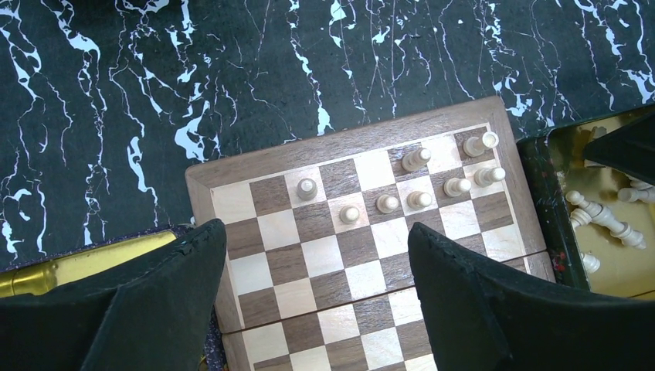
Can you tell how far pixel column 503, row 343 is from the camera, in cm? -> 7.2cm
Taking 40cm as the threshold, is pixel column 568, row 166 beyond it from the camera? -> no
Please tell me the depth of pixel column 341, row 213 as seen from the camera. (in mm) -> 282mm
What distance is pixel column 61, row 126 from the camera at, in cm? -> 30.8cm
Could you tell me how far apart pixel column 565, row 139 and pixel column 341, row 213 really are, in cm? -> 22.9cm
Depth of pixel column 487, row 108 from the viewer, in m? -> 0.295m
